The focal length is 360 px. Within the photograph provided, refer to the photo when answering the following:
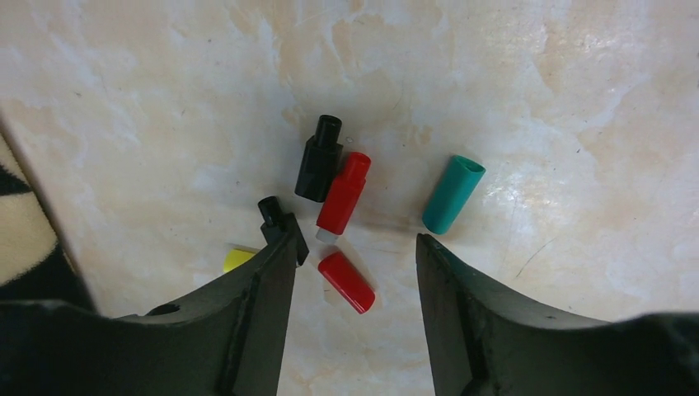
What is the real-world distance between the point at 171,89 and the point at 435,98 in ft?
0.35

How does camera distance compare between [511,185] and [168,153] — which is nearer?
[511,185]

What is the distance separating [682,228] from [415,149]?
0.10 meters

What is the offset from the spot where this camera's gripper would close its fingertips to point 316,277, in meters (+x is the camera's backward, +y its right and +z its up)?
(-0.029, -0.019, -0.021)

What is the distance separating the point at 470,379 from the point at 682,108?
0.368 ft

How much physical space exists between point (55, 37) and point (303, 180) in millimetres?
120

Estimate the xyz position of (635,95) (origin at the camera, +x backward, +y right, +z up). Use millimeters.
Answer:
(-115, 92, 34)

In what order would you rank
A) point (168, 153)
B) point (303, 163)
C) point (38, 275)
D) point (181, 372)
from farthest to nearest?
point (38, 275), point (168, 153), point (303, 163), point (181, 372)

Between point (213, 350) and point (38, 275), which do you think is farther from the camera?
point (38, 275)

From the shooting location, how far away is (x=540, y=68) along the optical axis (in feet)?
0.38

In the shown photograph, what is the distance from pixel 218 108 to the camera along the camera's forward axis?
0.15m

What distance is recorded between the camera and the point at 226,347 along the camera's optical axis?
70mm

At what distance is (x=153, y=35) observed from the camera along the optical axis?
0.14 metres

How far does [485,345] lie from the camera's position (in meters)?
0.07

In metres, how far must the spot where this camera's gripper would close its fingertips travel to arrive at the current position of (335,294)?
0.04

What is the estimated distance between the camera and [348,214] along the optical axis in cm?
14.4

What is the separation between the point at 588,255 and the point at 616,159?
0.04 meters

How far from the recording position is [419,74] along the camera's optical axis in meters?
0.12

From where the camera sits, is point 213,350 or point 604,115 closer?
point 213,350

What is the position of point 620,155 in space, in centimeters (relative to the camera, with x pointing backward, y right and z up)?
(-12.5, 9.4, 1.5)

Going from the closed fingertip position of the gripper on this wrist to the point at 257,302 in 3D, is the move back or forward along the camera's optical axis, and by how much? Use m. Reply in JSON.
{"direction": "back", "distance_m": 0.059}

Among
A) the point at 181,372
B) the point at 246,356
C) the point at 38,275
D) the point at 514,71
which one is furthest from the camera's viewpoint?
the point at 38,275

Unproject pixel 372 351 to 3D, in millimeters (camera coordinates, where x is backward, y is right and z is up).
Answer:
(-195, 10, -84)

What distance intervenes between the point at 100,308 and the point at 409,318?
0.20 meters

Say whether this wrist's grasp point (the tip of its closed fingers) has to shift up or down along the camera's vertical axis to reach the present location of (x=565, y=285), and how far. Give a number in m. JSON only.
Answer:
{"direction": "down", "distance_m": 0.018}

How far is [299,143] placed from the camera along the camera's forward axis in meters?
0.15

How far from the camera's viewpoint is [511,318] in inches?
2.54
